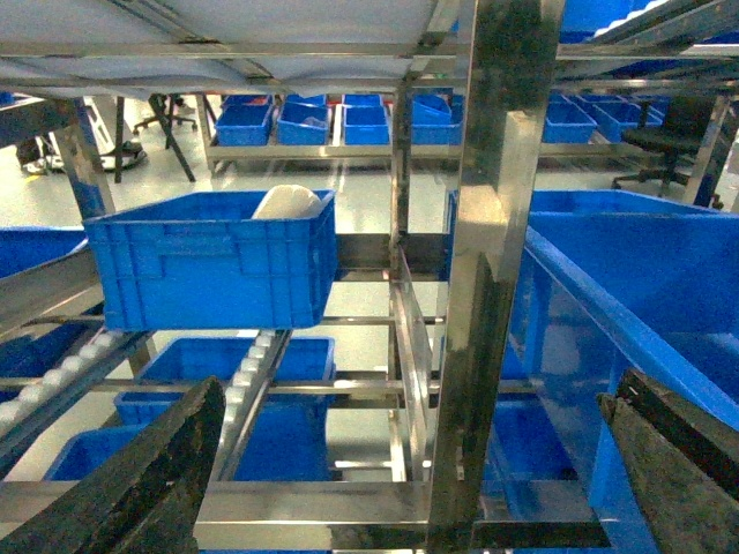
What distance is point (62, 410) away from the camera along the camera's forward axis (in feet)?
1.816

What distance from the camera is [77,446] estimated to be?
0.791 m

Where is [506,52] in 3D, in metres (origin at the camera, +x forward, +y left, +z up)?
(0.202, -0.054, 0.103)

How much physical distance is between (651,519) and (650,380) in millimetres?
27

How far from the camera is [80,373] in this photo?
0.589 m

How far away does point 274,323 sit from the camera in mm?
673

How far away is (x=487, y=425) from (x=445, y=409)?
0.032m

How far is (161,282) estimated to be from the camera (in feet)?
2.115

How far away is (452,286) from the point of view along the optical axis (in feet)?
0.870

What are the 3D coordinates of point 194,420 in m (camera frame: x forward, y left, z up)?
(0.083, 0.034, -0.024)

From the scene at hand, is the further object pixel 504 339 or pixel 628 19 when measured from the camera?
pixel 628 19

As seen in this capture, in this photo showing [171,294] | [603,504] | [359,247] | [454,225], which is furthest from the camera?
[359,247]

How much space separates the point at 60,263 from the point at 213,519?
0.751m

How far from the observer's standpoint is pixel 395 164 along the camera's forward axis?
3.224 feet

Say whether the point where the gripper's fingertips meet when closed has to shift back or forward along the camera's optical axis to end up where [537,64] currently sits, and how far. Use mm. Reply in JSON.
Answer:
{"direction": "forward", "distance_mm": 103}

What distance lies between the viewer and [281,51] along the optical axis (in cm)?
43.6

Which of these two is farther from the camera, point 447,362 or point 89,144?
point 89,144

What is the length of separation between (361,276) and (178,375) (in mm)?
561

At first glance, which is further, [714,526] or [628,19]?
[628,19]

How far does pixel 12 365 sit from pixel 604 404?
4.187ft

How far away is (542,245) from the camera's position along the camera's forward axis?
0.474 m

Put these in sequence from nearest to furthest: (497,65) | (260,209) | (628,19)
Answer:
(497,65) → (628,19) → (260,209)

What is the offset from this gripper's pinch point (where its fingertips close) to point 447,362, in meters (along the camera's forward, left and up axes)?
(0.193, -0.032, -0.024)

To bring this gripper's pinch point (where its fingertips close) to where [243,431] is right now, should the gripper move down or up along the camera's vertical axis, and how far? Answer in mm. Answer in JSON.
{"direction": "down", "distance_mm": 133}

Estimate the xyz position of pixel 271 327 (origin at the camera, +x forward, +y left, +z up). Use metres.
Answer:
(0.674, 0.159, -0.057)

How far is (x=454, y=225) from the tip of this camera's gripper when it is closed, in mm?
172
